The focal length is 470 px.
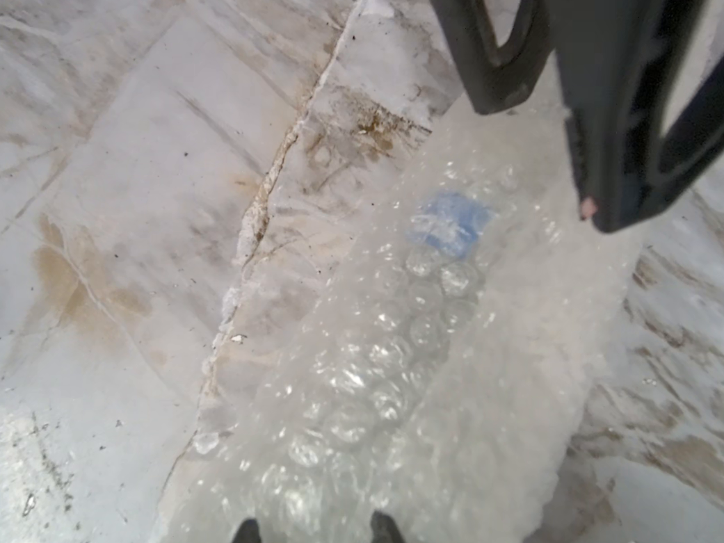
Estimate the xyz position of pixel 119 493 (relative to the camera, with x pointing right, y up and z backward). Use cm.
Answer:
(-7.9, -6.7, -14.4)

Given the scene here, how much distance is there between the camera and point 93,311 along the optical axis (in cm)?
16.5

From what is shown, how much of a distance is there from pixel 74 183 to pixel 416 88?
0.17 meters

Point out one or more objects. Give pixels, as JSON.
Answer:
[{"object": "bubble wrap", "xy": [382, 383]}]

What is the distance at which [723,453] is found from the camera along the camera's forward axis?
19.4 cm

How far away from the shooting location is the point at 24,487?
0.14 metres

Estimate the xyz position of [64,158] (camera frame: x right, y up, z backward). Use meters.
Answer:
(-0.127, 0.045, -0.187)

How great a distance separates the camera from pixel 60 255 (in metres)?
0.17

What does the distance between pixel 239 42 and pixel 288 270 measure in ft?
0.39

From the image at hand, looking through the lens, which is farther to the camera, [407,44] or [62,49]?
[407,44]

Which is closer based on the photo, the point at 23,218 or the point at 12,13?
the point at 23,218

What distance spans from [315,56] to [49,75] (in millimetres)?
126

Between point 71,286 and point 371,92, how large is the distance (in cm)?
16.0

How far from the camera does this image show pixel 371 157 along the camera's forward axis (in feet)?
0.72

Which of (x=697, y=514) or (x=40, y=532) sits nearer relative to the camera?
(x=40, y=532)

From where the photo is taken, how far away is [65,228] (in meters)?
0.18

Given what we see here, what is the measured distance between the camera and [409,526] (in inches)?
4.02

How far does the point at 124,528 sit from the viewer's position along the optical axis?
141 mm
